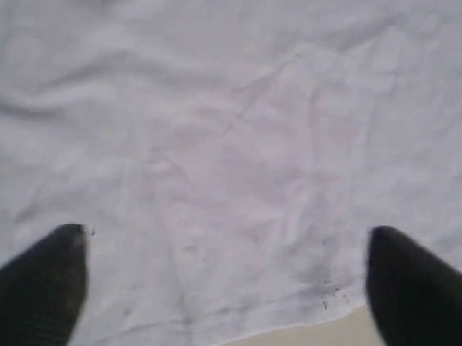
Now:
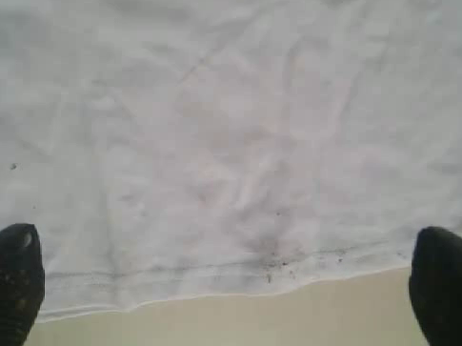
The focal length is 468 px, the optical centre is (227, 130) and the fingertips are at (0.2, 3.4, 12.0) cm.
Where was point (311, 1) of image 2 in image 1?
[324, 51]
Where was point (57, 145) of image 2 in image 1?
[127, 209]
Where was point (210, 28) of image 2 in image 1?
[241, 87]
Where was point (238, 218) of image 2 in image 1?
[289, 253]
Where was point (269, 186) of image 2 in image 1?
[311, 219]
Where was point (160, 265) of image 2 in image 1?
[226, 306]
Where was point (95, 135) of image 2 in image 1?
[157, 195]
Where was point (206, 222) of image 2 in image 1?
[261, 260]
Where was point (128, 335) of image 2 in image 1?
out of view
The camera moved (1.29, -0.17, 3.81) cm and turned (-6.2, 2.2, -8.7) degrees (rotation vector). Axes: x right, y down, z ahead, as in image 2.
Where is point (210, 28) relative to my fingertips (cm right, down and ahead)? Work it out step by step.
In image 1: (241, 87)
Lens distortion: small
Without the rotation = (241, 87) rotated by (6.2, -2.2, 8.7) degrees = (233, 37)
Shift in x = 233 - 210 = 23 px
Pixels from centre = 233 - 227 = 6 px
Depth = (focal length * move right - pixels from centre * move ahead) / shift = (468 * 1.29 - 6 * 3.81) / 23 = (603.72 - 22.86) / 23 = 580.86 / 23 = 25.3 cm
Right of the camera = (x - centre x) * depth / focal length = (210 - 227) * 25.3 / 468 = -0.9 cm
Down from the camera = (y - centre y) * depth / focal length = (28 - 130) * 25.3 / 468 = -5.5 cm
From the fingertips = (right, down, depth) - fingertips = (-0.9, -5.5, 25.3) - (0.2, 3.4, 12.0) = (-1.1, -8.9, 13.3) cm
Between the fingers? no
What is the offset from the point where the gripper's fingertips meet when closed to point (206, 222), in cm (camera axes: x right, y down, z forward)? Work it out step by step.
In image 1: (261, 260)
Lens distortion: small
Without the rotation = (261, 260) rotated by (6.2, -2.2, 8.7) degrees = (227, 209)
Shift in x = 227 - 206 = 21 px
Pixels from centre = 227 - 227 = 0 px
Depth = (focal length * move right - pixels from centre * move ahead) / shift = (468 * 1.29 - 0 * 3.81) / 21 = (603.72 - 0) / 21 = 603.72 / 21 = 28.7 cm
Right of the camera = (x - centre x) * depth / focal length = (206 - 227) * 28.7 / 468 = -1.3 cm
Down from the camera = (y - centre y) * depth / focal length = (222 - 130) * 28.7 / 468 = 5.6 cm
From the fingertips = (right, down, depth) - fingertips = (-1.3, 5.6, 28.7) - (0.2, 3.4, 12.0) = (-1.5, 2.2, 16.7) cm
Between the fingers? no
